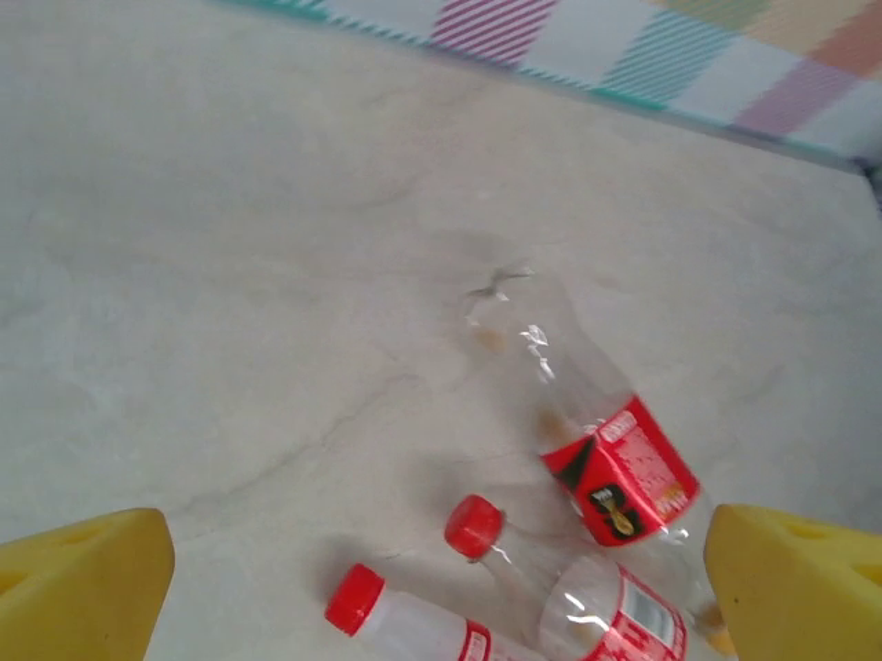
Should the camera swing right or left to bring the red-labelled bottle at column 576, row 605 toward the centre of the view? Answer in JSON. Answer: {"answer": "right"}
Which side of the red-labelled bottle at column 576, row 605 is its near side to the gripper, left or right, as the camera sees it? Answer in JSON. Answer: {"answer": "left"}
